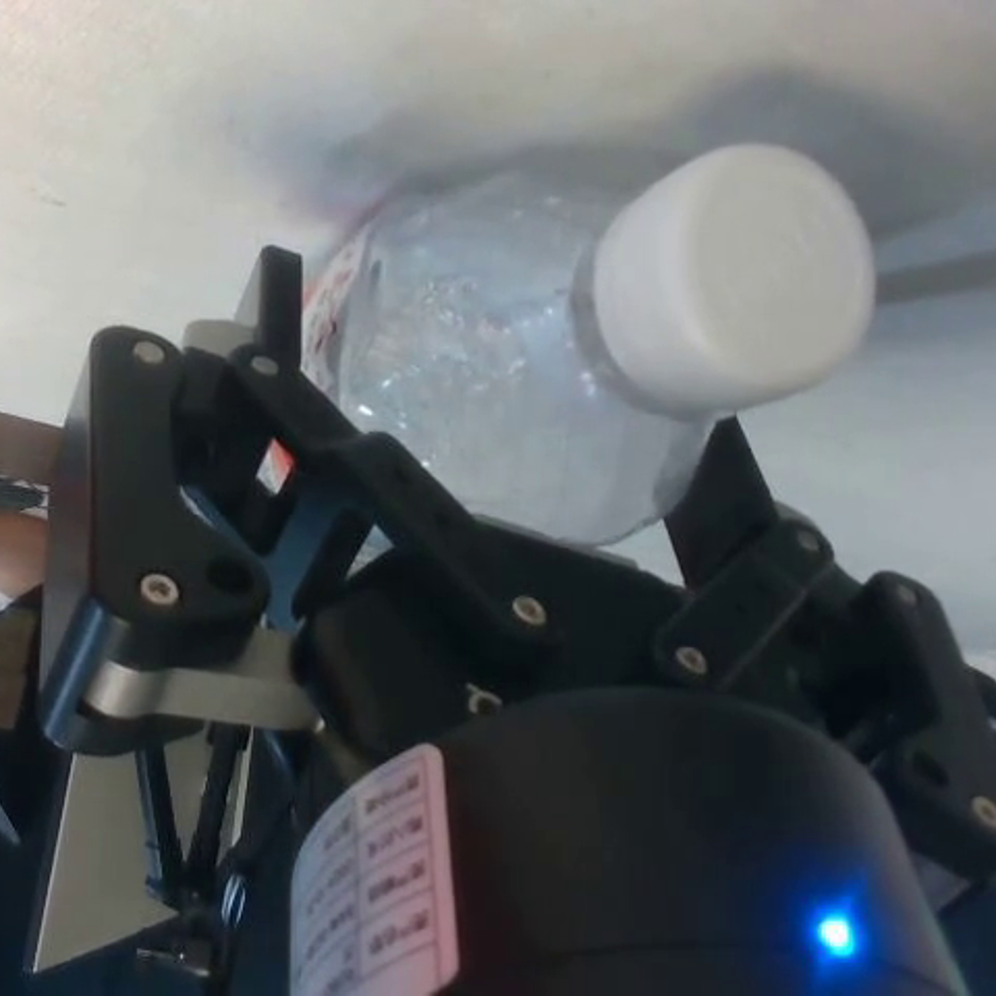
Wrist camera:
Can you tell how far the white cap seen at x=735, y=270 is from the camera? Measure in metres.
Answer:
0.154 m
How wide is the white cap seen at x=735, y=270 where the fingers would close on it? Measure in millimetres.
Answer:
34 mm
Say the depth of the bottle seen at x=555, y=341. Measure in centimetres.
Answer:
18.7 cm
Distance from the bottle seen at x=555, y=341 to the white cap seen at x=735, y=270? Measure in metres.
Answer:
0.037 m
